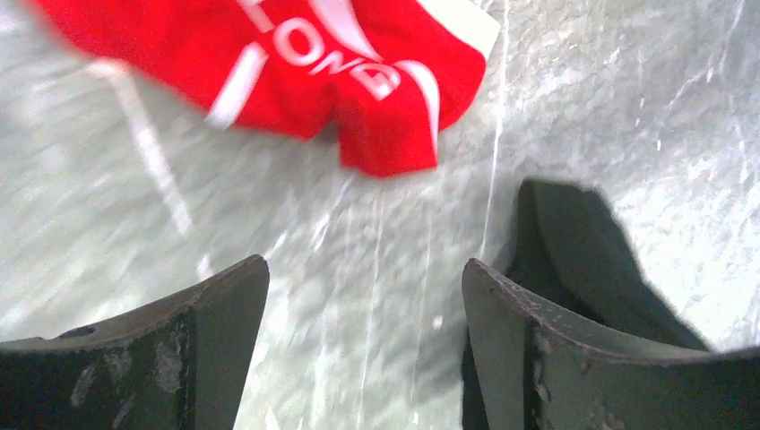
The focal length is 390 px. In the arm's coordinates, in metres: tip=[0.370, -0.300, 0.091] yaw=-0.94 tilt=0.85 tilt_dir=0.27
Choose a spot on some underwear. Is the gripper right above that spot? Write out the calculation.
Underwear: pixel (286, 66)
Where the gripper would land: (318, 235)
Gap right in the picture: about -0.020 m
Gap up in the picture: about 0.085 m
Picture right, in the arm's axes = (cos(yaw), sin(yaw)) = (cos(-0.94), sin(-0.94)) = (0.590, -0.808)
Picture up, in the arm's axes = (-sin(yaw), cos(yaw)) = (0.808, 0.590)
Move = gap right * picture right + gap up * picture up = -0.020 * (0.590, -0.808) + 0.085 * (0.808, 0.590) = (0.057, 0.066) m
Target = tip + move = (0.370, -0.300) + (0.057, 0.066) = (0.427, -0.234) m
Length of the move = sqrt(0.057^2 + 0.066^2) = 0.087 m
Lined up (within 0.02 m)? 0.087 >= 0.02, so no
